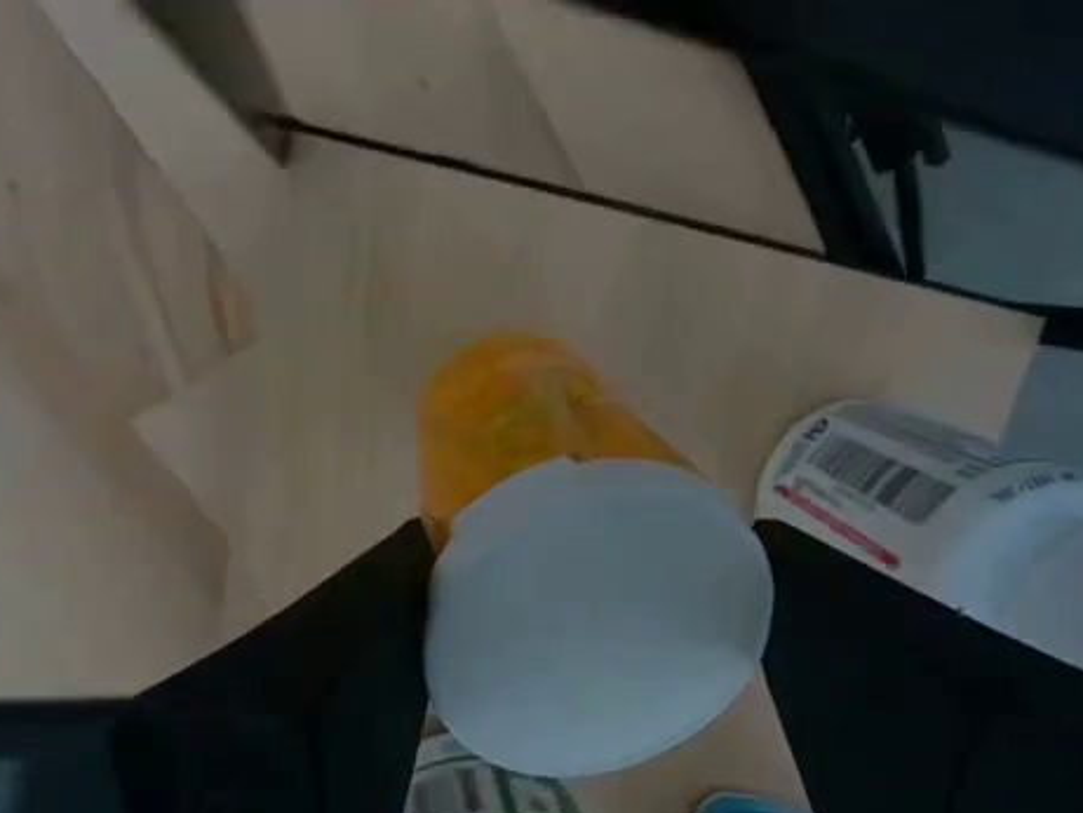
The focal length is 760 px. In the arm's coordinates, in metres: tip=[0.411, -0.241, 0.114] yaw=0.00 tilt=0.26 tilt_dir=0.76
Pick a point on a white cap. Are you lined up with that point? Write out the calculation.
White cap: at (597, 616)
Going straight down, the gripper lands at: (604, 562)
Offset right in the picture: about -0.006 m
Offset up in the picture: about 0.000 m
Picture right, in the arm's axes = (cos(yaw), sin(yaw)) = (cos(0.00), sin(0.00)) = (1.000, 0.000)
Picture up, in the arm's axes = (-sin(yaw), cos(yaw)) = (0.000, 1.000)
Move = offset right * picture right + offset up * picture up = -0.006 * (1.000, 0.000) + 0.000 * (0.000, 1.000) = (-0.006, 0.000) m
Goal = tip + move = (0.411, -0.241) + (-0.006, 0.000) = (0.405, -0.241) m
Length of the move = sqrt((-0.006)^2 + 0.000^2) = 0.006 m
Lined up (within 0.02 m)? 0.006 < 0.02, so yes
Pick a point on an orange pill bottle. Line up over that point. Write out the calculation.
Orange pill bottle: at (525, 428)
Going straight down, the gripper lands at: (604, 562)
Offset right in the picture: about -0.011 m
Offset up in the picture: about 0.019 m
Picture right, in the arm's axes = (cos(yaw), sin(yaw)) = (cos(0.00), sin(0.00)) = (1.000, 0.000)
Picture up, in the arm's axes = (-sin(yaw), cos(yaw)) = (0.000, 1.000)
Move = offset right * picture right + offset up * picture up = -0.011 * (1.000, 0.000) + 0.019 * (0.000, 1.000) = (-0.011, 0.019) m
Goal = tip + move = (0.411, -0.241) + (-0.011, 0.019) = (0.400, -0.222) m
Length of the move = sqrt((-0.011)^2 + 0.019^2) = 0.022 m
Lined up before the move (within 0.02 m)? 0.022 >= 0.02, so no
